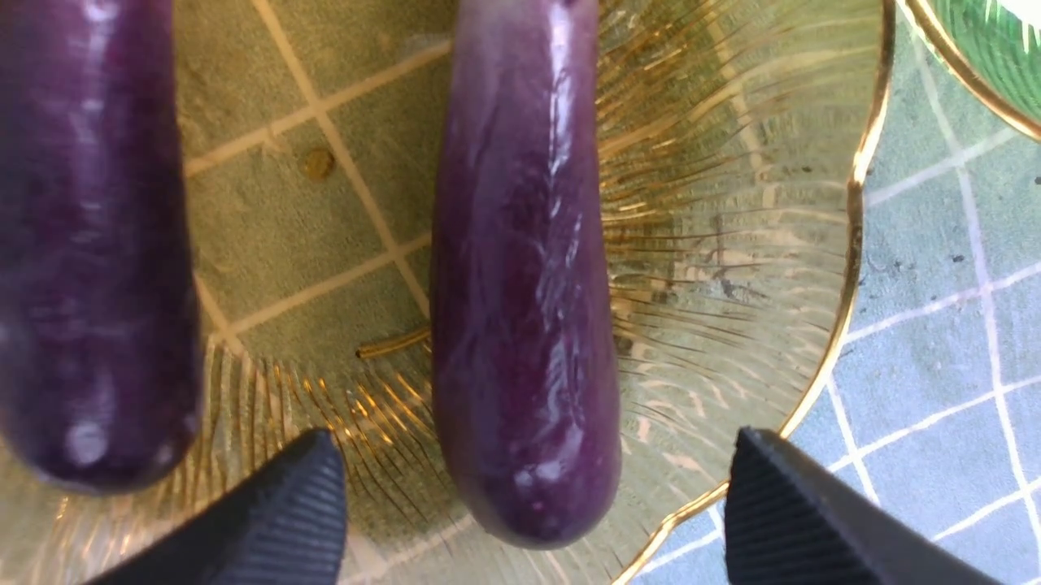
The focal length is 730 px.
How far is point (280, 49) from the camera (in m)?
0.163
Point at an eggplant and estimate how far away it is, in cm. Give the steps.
Location: (522, 338)
Edges: (431, 276), (606, 271)
Size in pixels = √((606 − 431)² + (276 − 271)²) = 175 px
Physical size ≈ 3.7 cm
Distance = focal length × physical size ÷ size in pixels = 730 × 3.7 ÷ 175 = 15.4 cm
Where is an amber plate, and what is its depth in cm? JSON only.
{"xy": [746, 80], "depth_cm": 17.2}
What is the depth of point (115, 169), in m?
0.134
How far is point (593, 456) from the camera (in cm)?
15.5
